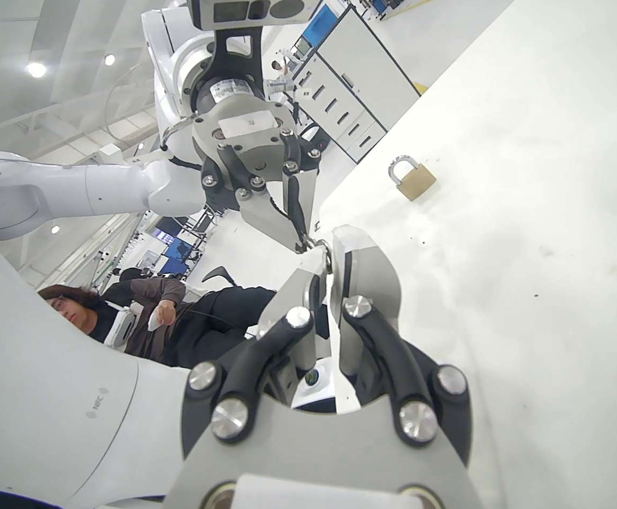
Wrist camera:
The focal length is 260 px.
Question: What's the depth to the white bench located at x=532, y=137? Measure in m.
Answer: About 0.24 m.

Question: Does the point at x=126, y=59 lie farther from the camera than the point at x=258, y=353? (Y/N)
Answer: Y

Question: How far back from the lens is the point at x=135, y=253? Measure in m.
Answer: 4.96 m or so.

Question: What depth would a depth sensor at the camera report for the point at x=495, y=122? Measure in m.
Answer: Somewhere near 0.29 m.

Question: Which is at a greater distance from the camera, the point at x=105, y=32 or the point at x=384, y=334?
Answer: The point at x=105, y=32 sits farther back.

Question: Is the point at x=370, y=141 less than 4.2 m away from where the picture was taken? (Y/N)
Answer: Y

